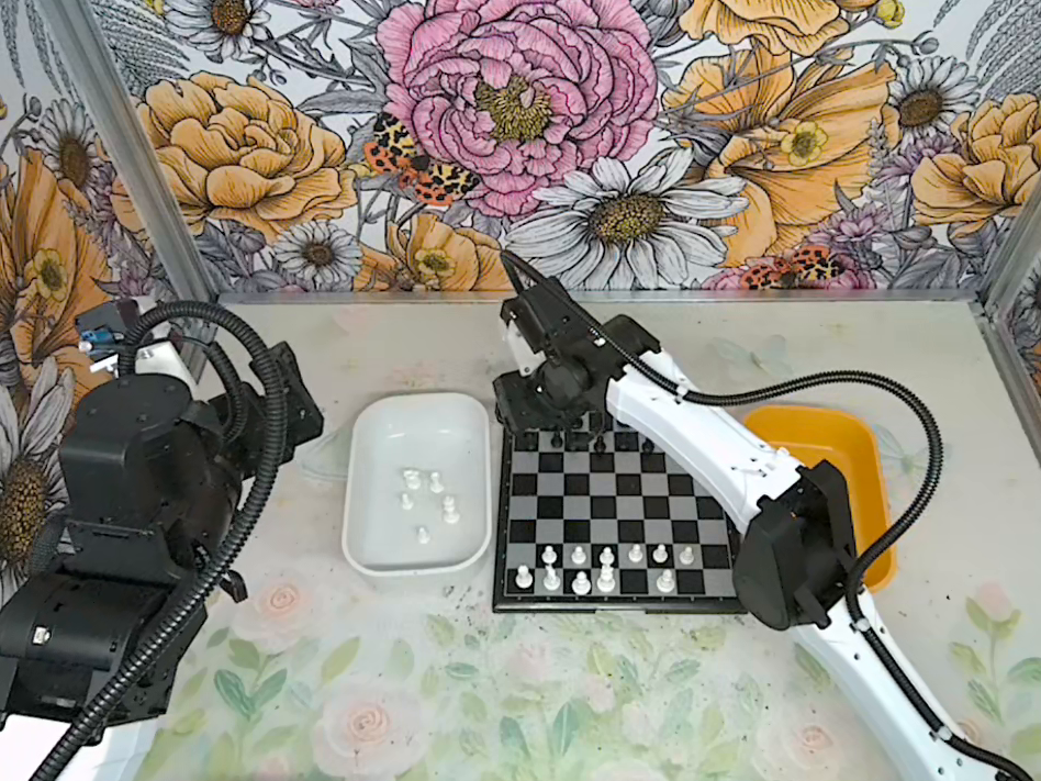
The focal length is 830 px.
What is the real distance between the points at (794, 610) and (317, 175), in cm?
82.9
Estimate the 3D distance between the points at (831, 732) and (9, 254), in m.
0.967
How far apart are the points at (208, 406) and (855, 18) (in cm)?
83.6
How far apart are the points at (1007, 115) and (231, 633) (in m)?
1.126
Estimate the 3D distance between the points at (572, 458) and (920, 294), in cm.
64.5
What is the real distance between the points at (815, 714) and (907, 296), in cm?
70.8
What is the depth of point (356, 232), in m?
1.204
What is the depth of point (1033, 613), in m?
0.932
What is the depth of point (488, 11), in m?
0.963
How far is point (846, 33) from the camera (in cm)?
98.5
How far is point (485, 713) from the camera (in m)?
0.851
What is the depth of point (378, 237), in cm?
120.4
